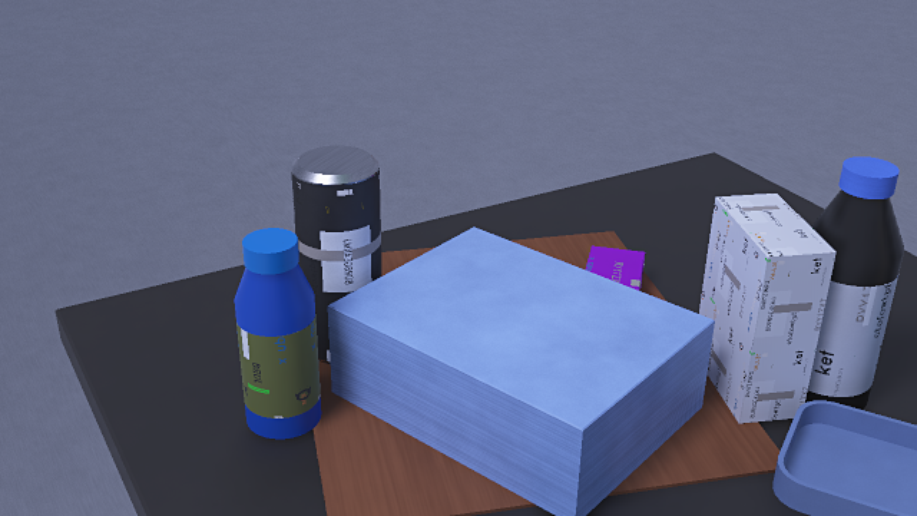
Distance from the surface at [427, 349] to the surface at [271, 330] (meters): 0.086 m
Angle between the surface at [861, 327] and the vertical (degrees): 0°
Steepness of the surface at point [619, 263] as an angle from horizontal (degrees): 0°
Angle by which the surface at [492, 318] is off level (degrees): 0°
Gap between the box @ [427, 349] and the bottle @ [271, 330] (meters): 0.013 m
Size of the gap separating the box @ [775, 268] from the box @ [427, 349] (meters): 0.016 m
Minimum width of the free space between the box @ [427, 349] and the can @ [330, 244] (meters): 0.006 m
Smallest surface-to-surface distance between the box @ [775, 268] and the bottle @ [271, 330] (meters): 0.246 m
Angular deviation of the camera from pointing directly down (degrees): 61°
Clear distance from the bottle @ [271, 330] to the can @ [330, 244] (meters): 0.033 m
